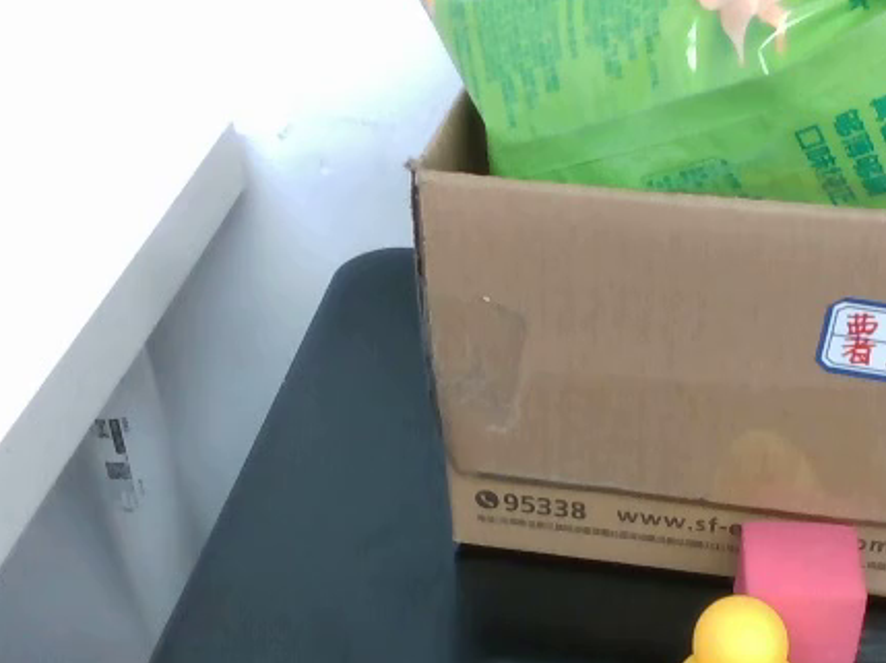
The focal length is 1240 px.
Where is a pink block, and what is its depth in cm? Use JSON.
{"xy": [802, 566], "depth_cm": 39.8}
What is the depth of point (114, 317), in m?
0.479
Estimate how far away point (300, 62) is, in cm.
57.0
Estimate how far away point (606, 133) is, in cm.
35.4
